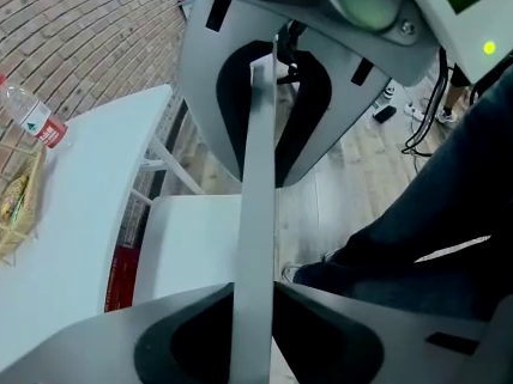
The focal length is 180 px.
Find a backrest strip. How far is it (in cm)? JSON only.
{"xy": [259, 184], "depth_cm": 9.8}
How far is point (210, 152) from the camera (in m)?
1.199
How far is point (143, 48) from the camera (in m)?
0.844
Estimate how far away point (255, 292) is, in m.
0.076
